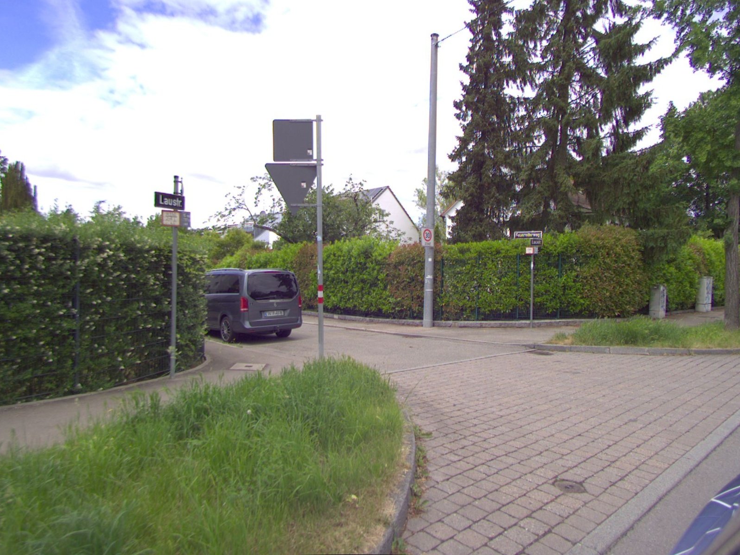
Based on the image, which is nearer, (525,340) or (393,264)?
(525,340)

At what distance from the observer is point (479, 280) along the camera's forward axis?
1428 centimetres

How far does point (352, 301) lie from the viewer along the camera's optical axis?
18.2 m

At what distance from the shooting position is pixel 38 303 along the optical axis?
4711 millimetres

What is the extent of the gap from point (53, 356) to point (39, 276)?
32.9 inches

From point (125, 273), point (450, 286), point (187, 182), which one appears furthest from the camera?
point (450, 286)

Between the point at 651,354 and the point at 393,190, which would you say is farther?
the point at 393,190

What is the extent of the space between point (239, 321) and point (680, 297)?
15.8 meters

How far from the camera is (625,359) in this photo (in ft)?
29.7

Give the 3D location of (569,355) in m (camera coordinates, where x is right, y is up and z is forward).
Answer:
(4.05, -1.54, 9.47)

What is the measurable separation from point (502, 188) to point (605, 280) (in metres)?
4.73

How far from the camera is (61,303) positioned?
193 inches

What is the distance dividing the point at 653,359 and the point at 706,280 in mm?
13207

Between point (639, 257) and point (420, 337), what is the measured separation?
7.55 m

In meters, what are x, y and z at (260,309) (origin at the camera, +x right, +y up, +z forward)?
(-2.79, -0.77, 11.61)

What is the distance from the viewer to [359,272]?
1768cm

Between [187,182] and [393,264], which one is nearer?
[187,182]

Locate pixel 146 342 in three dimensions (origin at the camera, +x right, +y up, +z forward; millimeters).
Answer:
(-3076, -854, 6249)

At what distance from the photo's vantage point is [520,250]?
14045mm

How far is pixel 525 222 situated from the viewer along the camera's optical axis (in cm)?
1747

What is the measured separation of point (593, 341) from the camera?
1130 centimetres

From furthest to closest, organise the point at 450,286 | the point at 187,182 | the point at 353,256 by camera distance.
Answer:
the point at 353,256
the point at 450,286
the point at 187,182

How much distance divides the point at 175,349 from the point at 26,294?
2.18m
